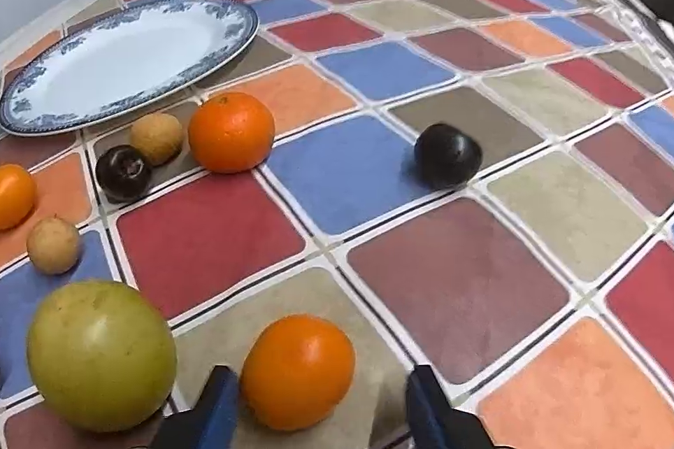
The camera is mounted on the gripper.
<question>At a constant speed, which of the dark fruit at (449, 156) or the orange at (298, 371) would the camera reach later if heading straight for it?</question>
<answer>the dark fruit</answer>
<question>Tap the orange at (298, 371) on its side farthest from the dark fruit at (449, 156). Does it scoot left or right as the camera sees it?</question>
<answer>right</answer>
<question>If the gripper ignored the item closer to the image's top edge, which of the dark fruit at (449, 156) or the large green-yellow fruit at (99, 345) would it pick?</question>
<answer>the large green-yellow fruit</answer>
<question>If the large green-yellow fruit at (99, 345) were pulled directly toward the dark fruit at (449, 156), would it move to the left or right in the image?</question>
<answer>right</answer>
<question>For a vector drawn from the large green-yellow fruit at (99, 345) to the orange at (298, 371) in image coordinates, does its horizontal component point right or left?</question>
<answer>right</answer>
